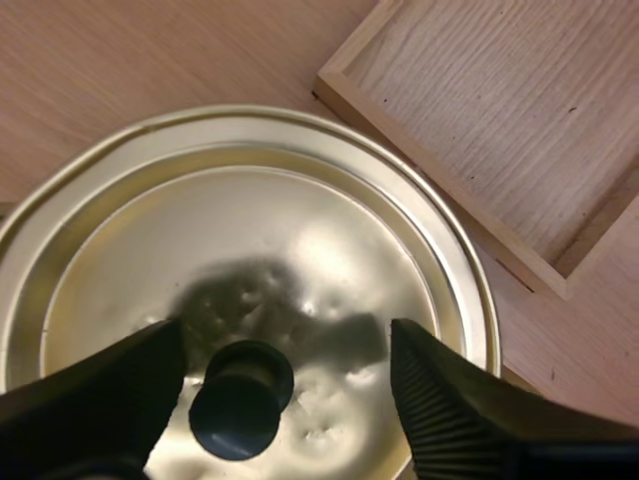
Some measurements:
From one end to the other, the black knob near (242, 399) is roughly 0.034m.
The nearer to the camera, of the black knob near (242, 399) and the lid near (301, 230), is the black knob.
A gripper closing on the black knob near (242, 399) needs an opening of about 0.021m.
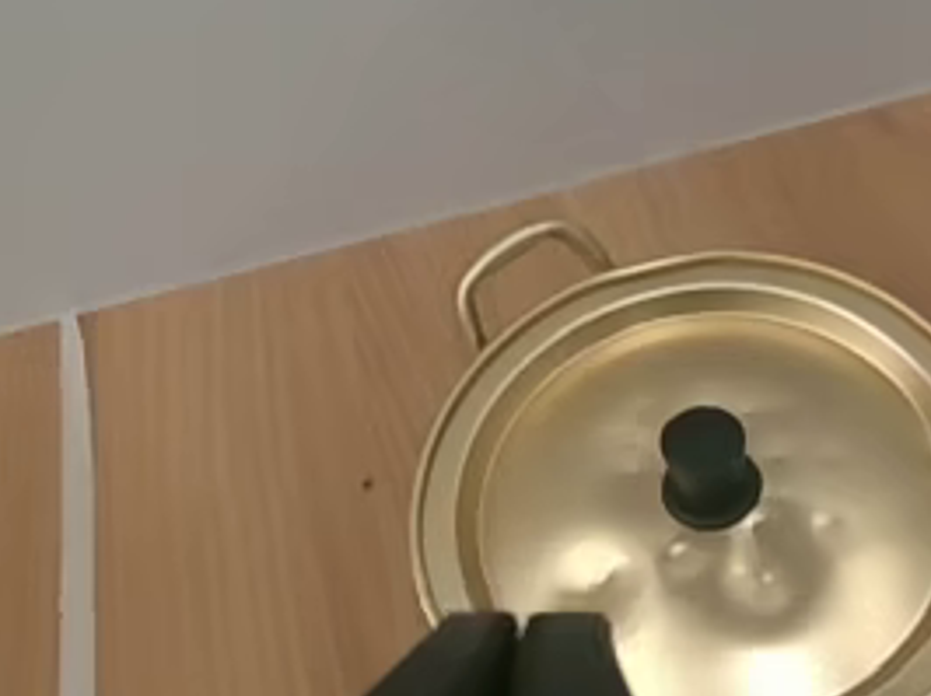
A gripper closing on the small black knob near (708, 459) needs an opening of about 0.025m.
